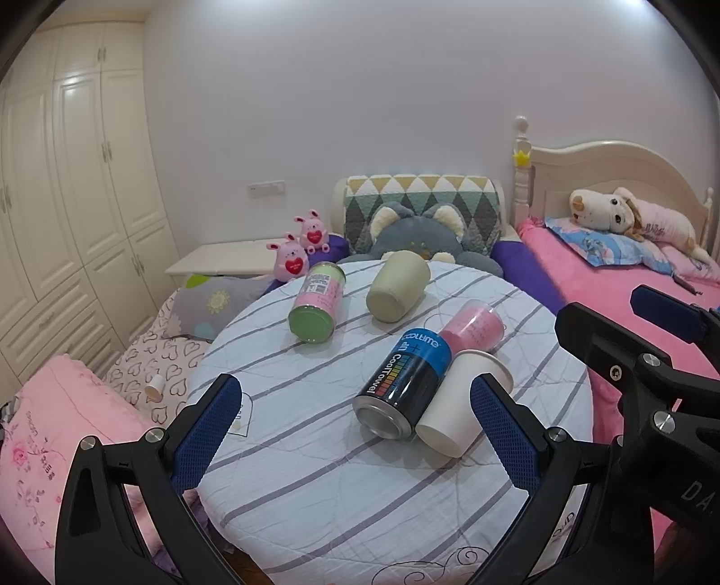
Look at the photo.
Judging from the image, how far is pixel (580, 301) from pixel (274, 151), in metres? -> 1.42m
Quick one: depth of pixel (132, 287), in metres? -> 1.38m
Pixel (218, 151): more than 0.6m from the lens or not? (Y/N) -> Y
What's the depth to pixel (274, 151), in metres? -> 1.22m
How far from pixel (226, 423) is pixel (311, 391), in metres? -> 0.22m
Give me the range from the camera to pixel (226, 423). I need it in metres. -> 0.09m
